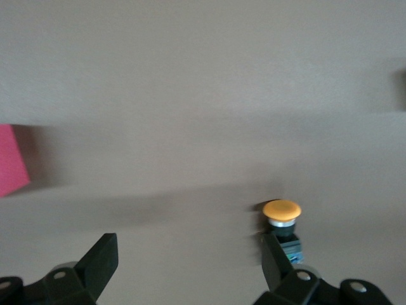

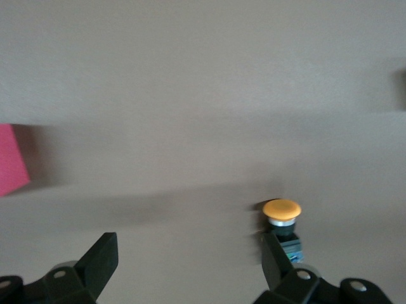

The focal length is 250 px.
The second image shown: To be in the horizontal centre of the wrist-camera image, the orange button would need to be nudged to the left.
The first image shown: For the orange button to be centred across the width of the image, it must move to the left.
